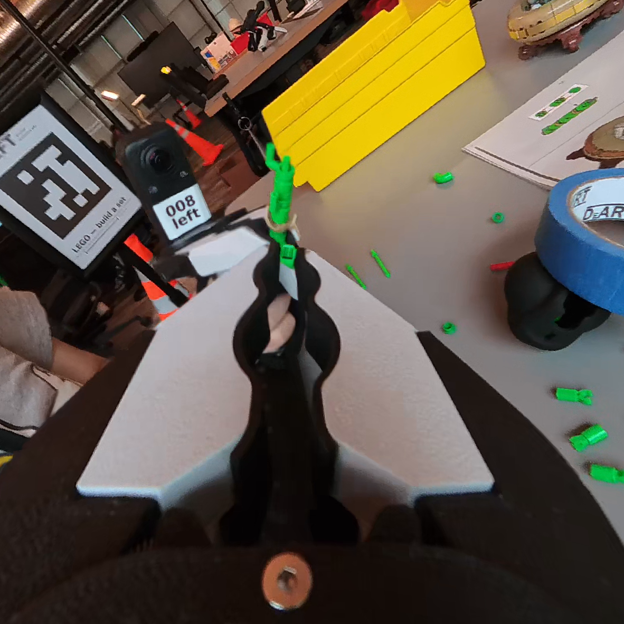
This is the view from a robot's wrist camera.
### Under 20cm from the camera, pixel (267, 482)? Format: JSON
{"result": false}

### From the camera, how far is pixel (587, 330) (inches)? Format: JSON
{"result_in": 8.6}

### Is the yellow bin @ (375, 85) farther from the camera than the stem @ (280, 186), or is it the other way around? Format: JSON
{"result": "yellow bin"}

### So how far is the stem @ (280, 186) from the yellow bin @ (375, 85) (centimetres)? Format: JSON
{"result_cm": 41.7}

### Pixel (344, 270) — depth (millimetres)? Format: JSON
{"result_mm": 417}

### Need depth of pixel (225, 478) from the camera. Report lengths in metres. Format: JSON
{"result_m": 0.070}

